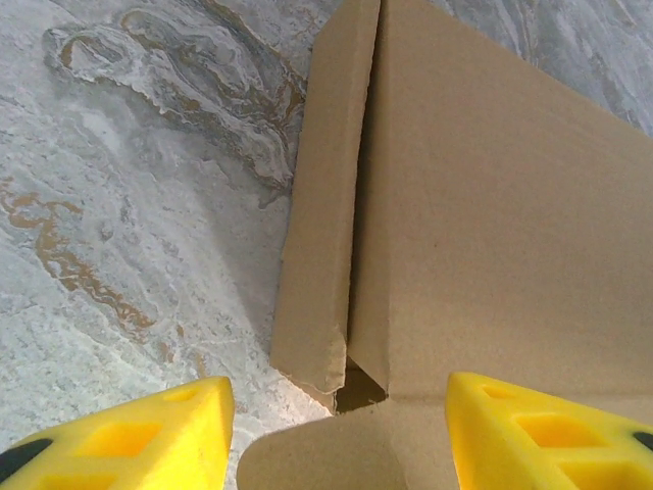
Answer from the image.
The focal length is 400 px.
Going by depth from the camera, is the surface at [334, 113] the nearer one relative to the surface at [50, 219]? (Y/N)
N
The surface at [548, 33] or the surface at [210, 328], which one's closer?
the surface at [210, 328]
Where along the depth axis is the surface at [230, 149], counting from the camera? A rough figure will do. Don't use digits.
eighteen centimetres
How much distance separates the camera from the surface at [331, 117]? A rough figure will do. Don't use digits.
seventeen centimetres
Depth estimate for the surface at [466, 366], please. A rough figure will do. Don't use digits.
fifteen centimetres
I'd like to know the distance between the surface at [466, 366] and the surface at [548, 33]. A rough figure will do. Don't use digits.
thirty centimetres
